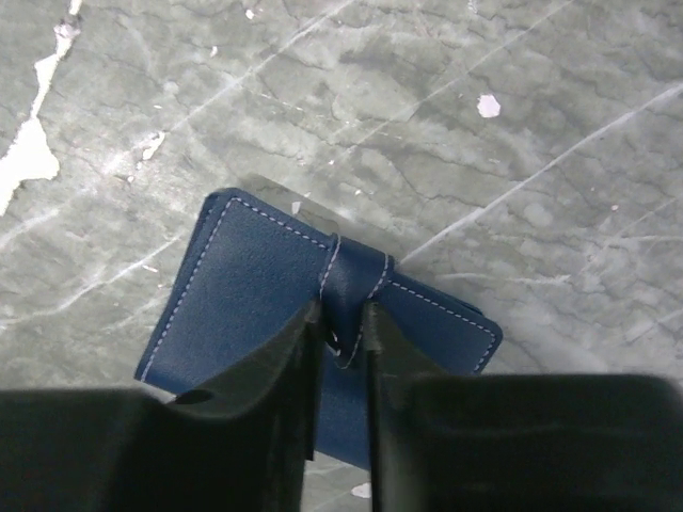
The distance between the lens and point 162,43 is 13.9cm.
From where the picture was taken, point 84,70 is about 14.2cm away.
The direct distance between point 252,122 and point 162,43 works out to 3.4cm.
